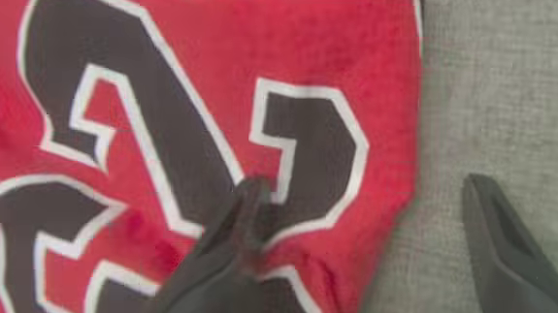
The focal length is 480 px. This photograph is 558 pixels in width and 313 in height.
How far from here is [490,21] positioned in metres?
0.10

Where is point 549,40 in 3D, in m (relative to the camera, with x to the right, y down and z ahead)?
(0.057, -0.025, 0.094)

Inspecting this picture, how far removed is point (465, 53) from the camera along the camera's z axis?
0.10 metres

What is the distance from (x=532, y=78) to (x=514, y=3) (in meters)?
0.02

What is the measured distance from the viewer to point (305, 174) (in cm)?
10.1

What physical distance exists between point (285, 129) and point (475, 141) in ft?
0.13

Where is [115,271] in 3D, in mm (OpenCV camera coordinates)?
(-33, 23, 104)

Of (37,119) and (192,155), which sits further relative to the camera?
(37,119)

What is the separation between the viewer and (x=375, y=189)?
0.316 feet

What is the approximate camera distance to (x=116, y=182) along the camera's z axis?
0.373 ft

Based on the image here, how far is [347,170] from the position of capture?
0.321 ft

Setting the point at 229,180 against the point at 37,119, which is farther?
the point at 37,119

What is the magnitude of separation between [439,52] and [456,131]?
0.064 feet

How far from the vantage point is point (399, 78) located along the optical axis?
0.10m

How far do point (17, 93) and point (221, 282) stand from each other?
0.278 ft

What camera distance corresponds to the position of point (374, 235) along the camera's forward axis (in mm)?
95

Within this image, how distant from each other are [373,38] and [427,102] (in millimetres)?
20

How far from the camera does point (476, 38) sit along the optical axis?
0.10 meters

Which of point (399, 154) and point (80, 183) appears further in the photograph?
point (80, 183)

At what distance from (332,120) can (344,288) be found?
1.33 inches

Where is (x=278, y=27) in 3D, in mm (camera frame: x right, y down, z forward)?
(0, -27, 101)
